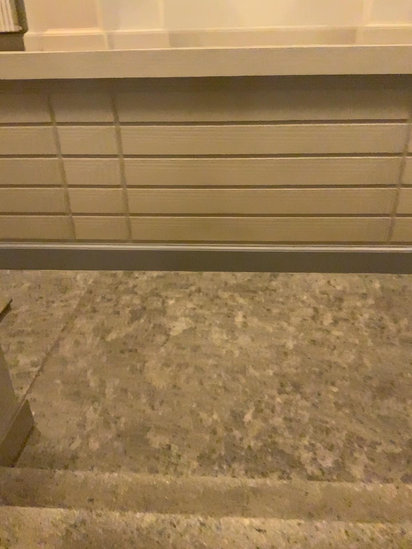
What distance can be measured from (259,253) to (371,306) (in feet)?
4.12

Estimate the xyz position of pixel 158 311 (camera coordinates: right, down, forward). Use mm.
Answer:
(-434, 398, 4285)

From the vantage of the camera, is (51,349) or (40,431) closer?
(40,431)

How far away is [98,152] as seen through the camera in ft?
14.6

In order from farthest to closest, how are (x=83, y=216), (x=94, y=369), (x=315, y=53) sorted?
(x=83, y=216), (x=315, y=53), (x=94, y=369)

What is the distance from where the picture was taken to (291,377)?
3.44m

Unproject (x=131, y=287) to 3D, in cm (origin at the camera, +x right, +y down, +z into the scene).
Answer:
(-76, 19, 469)

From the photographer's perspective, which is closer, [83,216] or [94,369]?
[94,369]

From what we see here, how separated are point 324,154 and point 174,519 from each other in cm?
340

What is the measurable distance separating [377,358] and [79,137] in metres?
3.35

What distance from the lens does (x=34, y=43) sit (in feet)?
13.3

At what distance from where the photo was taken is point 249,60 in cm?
394

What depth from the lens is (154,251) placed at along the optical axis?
4926 mm

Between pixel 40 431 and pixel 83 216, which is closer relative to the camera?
pixel 40 431

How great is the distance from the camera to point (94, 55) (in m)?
3.98

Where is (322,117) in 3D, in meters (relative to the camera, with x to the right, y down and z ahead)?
(1.07, -1.38, 4.20)

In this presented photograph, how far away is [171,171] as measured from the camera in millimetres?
4527

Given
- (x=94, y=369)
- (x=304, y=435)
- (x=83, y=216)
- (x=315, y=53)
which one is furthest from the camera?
(x=83, y=216)

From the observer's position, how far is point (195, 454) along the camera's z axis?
2760mm

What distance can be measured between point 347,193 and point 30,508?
3.74 metres

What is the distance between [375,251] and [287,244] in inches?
35.9

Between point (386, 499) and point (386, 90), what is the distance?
333 centimetres

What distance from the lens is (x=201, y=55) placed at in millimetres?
3994
